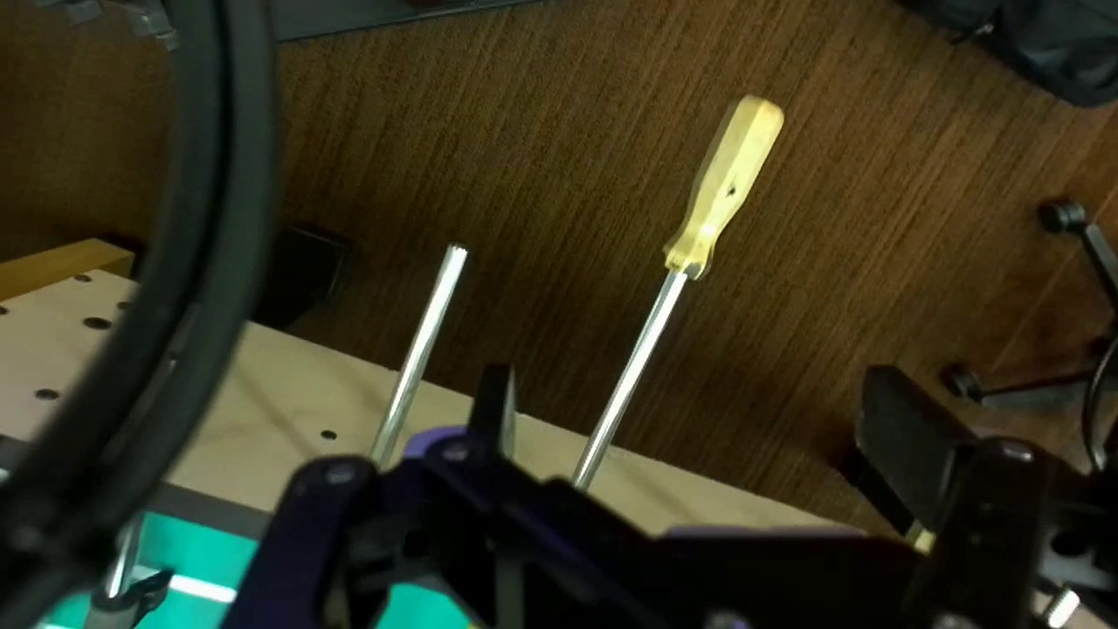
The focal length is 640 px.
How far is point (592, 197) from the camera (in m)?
1.25
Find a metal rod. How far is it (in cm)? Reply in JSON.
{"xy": [673, 285], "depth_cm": 44.8}
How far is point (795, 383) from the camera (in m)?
1.42
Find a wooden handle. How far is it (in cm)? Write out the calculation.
Pixel: (751, 125)
Edges: (698, 175), (745, 199)
Size in pixels = √((745 - 698)² + (199 - 175)²) = 53 px
Actual size ≈ 3.5 cm
Distance = focal length × actual size / size in pixels = 640 × 3.5 / 53 = 42.3 cm
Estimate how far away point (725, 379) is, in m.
1.40
